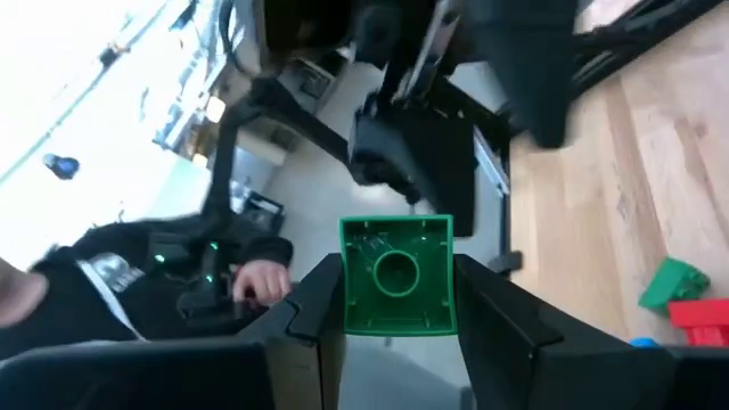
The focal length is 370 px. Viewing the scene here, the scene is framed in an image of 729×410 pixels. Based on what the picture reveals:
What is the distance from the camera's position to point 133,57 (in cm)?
282.9

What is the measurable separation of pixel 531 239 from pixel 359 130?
382mm

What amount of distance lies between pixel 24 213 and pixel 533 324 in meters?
3.214

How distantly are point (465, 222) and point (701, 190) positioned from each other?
12.99 inches

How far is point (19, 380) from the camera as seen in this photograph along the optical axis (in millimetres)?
35

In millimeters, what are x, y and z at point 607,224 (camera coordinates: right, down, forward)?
(266, 19, 402)

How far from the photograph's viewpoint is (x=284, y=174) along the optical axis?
515.6cm

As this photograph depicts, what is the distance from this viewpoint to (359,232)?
10.4 centimetres

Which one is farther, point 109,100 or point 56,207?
point 109,100

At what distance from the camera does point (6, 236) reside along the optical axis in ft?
7.515

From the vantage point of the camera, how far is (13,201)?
229.8cm

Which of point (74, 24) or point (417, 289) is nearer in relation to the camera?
point (417, 289)

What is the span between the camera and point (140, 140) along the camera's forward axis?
2958 mm

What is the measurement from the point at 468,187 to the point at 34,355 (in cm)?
14.7

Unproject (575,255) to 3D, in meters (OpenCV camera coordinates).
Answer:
(0.241, 0.055, 0.420)

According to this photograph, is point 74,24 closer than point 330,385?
No

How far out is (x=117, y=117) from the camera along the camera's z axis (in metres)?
2.777

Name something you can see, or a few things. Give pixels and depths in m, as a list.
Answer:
- green block (396, 277): 0.102 m
